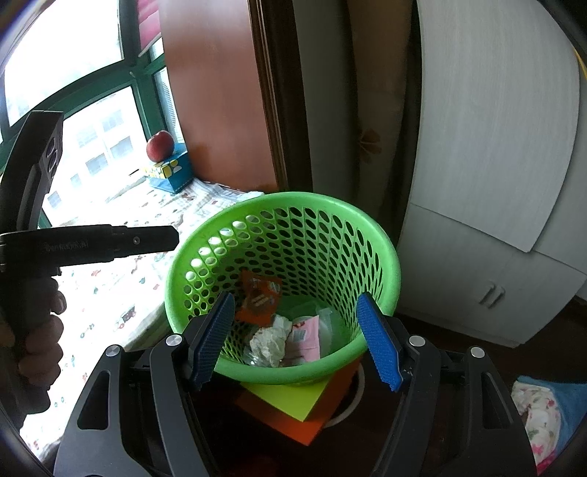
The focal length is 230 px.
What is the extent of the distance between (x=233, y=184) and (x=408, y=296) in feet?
2.16

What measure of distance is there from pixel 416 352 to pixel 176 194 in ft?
2.01

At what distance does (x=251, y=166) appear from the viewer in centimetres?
40.9

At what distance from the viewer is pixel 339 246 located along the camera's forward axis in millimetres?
342

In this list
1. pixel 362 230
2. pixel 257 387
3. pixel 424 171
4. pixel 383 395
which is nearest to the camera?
pixel 362 230

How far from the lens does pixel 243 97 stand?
12.28 inches

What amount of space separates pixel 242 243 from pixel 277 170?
0.14 metres

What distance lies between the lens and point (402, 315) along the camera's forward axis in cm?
77.8

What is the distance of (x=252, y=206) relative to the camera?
1.122 feet

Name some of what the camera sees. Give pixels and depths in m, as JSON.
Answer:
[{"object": "wad", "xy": [267, 343], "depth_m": 0.293}, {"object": "wrapper", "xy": [258, 297], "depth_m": 0.368}, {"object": "yellow-green sheet", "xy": [290, 400], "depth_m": 0.321}, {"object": "packet", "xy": [306, 336], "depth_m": 0.325}]

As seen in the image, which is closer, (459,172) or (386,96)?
(459,172)

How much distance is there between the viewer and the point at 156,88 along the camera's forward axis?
651 mm

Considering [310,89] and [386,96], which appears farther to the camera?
[386,96]

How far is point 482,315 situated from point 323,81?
2.727 ft

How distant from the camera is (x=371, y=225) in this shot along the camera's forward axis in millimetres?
270

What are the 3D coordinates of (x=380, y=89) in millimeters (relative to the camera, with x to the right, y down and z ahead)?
(207, -363, 440)

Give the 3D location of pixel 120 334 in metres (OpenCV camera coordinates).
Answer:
(-0.252, 0.141, 0.231)

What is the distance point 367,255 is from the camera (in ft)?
0.93
